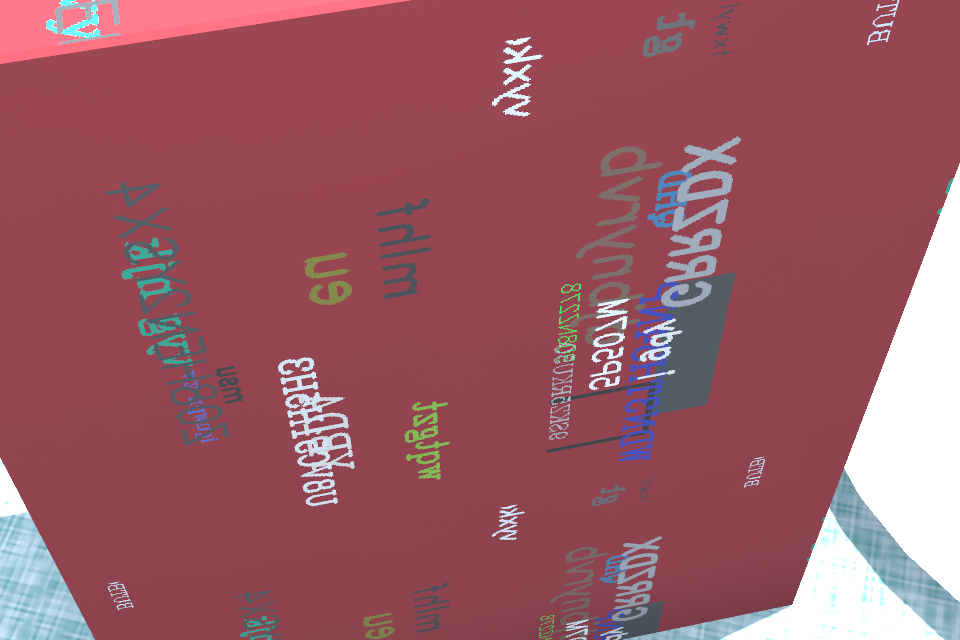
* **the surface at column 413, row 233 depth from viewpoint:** 22.4 centimetres
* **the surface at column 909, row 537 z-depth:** 36.4 centimetres
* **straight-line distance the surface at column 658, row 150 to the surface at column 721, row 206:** 1.9 centimetres
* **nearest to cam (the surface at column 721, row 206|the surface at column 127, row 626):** the surface at column 721, row 206
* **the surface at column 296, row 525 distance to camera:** 28.7 centimetres
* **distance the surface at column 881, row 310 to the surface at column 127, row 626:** 15.5 centimetres
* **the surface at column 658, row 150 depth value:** 22.0 centimetres
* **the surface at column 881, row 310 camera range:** 26.9 centimetres
